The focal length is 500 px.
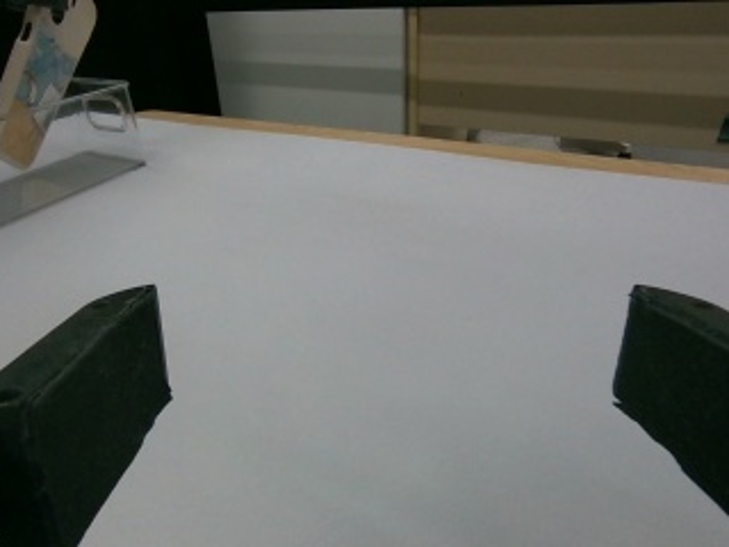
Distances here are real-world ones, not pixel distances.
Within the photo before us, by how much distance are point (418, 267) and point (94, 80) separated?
1.152 feet

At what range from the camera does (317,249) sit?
1.010 feet

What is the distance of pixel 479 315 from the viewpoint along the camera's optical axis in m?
0.247

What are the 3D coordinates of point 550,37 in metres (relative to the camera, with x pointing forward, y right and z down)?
(1.281, 0.475, -0.604)

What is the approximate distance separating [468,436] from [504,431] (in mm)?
14

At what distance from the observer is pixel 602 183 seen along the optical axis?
372 mm

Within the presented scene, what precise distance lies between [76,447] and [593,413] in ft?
0.602

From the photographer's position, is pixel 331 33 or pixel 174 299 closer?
pixel 174 299

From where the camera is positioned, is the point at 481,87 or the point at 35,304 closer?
the point at 35,304

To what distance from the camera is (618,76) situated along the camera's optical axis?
1.261m

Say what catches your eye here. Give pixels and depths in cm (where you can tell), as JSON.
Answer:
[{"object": "clear plastic tray", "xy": [1, 194]}, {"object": "bare table", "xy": [411, 283], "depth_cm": 27.2}, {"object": "phone case", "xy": [39, 78], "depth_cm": 40.0}]

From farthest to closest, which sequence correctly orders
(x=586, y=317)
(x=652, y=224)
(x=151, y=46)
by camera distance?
(x=151, y=46) > (x=652, y=224) > (x=586, y=317)

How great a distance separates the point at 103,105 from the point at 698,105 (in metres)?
1.335

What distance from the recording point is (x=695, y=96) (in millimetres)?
1212

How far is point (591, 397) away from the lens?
0.200 metres

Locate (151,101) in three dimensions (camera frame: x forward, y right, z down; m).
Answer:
(1.300, -0.571, -0.461)

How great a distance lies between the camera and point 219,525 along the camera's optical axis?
0.160 m

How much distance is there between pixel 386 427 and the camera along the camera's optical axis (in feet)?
0.626
